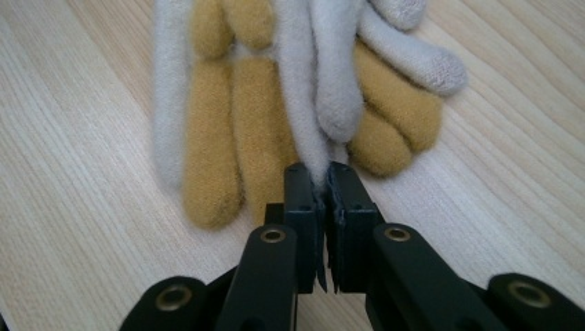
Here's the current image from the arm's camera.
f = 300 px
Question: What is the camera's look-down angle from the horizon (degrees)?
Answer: 74

